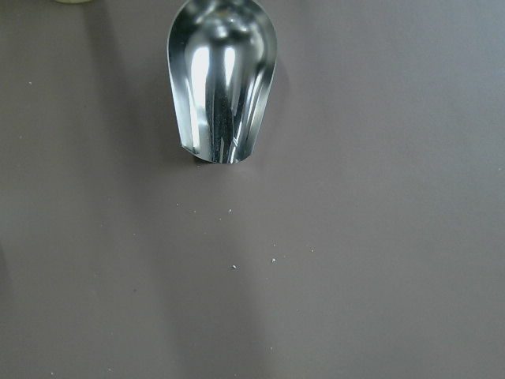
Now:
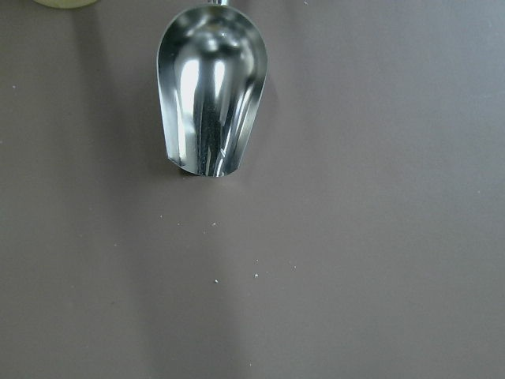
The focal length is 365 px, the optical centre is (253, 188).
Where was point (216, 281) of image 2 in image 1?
[234, 267]
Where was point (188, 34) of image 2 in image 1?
[197, 21]
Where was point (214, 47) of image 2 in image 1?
[223, 34]
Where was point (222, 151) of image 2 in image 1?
[235, 139]
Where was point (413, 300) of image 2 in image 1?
[432, 281]
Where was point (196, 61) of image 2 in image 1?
[206, 48]
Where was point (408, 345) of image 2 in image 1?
[428, 326]
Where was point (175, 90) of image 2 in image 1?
[186, 78]
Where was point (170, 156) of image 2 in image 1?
[183, 144]
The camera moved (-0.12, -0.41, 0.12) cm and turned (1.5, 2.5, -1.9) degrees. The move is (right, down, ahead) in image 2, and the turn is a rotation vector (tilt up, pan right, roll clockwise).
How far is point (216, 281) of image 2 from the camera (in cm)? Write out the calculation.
Match in image 1: (234, 267)
Lens distortion: small
With the camera's turn undone = (234, 267) rotated by (-1.5, -2.5, 1.9) degrees = (215, 276)
Disparity in y = 276 - 281 = -5 px, too small to triangulate
Depth ≈ 35.5 cm
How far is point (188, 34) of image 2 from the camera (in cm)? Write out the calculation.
Match in image 1: (197, 21)
Lens distortion: small
With the camera's turn undone = (197, 21) rotated by (-1.5, -2.5, 1.9) degrees = (187, 29)
Disparity in y = 29 - 34 = -5 px, too small to triangulate
Depth ≈ 31.4 cm
